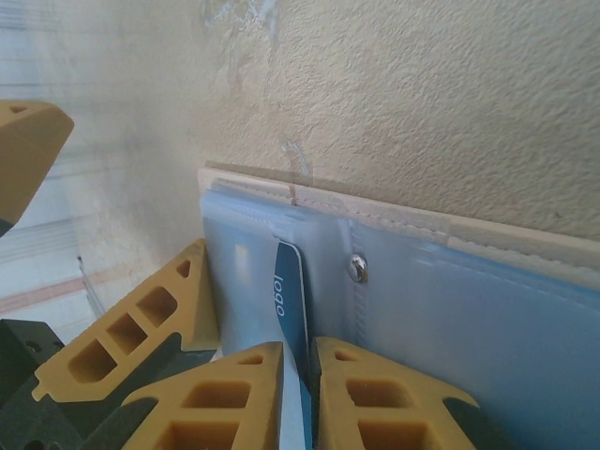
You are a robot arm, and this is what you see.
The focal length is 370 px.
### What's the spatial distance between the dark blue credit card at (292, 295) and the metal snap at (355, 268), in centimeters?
2.1 cm

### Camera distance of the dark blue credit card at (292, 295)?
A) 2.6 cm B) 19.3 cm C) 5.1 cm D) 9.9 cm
D

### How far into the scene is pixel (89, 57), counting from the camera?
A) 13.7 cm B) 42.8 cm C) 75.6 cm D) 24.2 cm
D

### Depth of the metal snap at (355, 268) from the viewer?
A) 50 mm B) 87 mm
B

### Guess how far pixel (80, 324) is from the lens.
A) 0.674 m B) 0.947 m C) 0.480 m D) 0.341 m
A

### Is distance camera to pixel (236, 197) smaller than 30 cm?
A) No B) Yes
B

